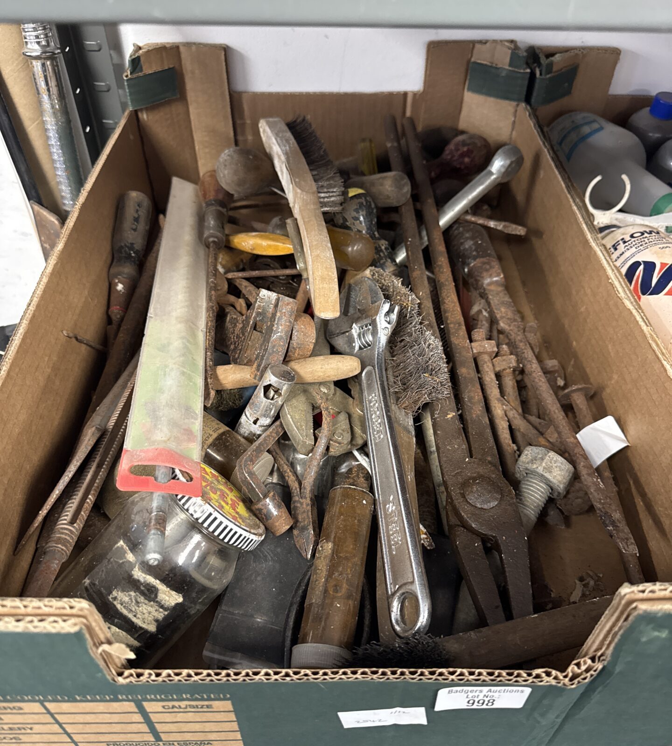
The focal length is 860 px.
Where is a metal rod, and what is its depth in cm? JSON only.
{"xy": [54, 108], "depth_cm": 75.2}
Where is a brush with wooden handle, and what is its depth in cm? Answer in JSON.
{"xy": [304, 214], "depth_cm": 65.2}
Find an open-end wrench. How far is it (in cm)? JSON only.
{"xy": [384, 451], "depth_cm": 59.7}
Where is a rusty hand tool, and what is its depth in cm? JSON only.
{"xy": [460, 459], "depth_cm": 61.7}
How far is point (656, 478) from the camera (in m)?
0.60
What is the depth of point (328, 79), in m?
0.85
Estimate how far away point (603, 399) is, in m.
0.68
